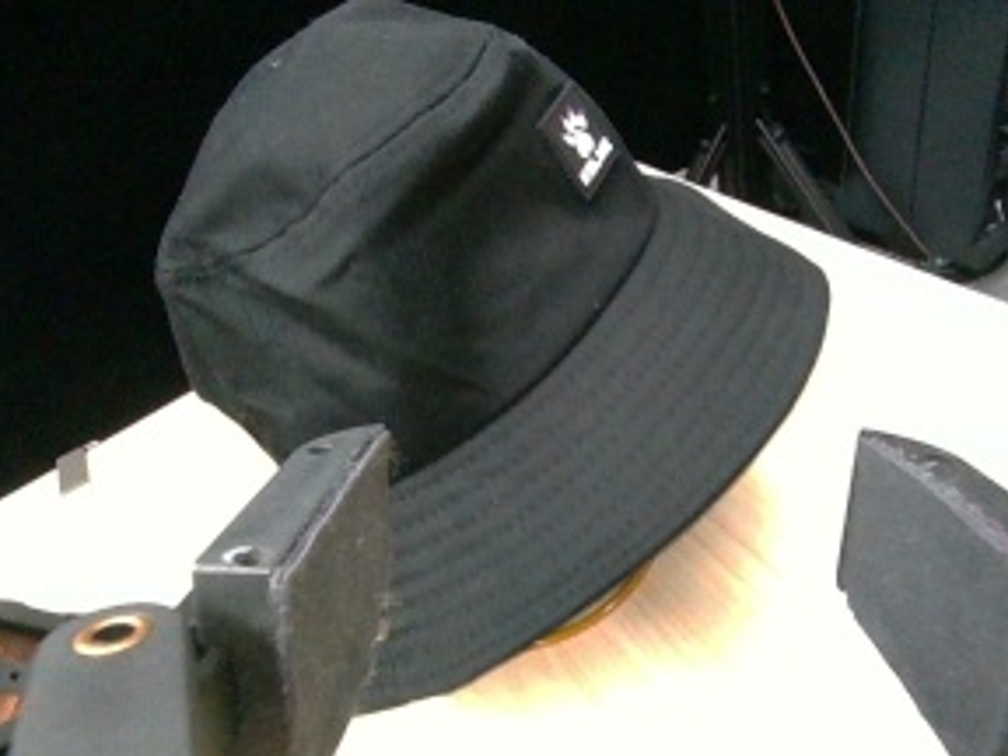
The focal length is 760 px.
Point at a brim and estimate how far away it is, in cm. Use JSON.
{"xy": [624, 439], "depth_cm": 23.3}
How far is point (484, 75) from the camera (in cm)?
22.9
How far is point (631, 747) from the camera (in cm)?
31.4
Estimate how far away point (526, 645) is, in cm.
22.5
